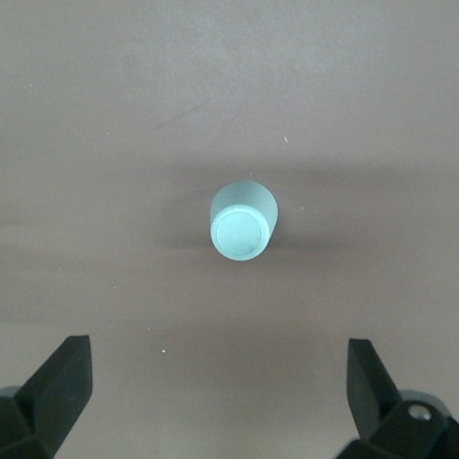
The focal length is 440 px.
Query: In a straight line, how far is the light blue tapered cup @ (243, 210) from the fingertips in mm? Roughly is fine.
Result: 251 mm.
